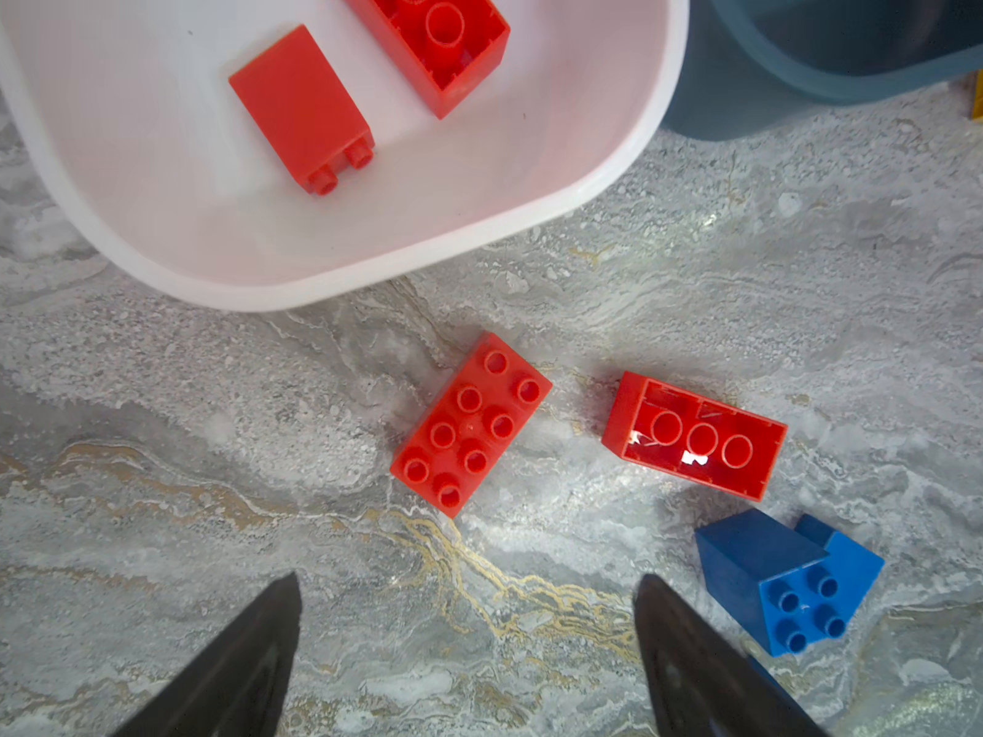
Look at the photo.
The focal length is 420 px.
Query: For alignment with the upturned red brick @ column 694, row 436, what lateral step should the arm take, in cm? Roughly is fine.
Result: 9 cm right
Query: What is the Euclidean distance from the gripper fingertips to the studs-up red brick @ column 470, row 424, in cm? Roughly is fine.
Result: 7 cm
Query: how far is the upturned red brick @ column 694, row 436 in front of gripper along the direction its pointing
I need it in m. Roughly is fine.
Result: 0.08 m
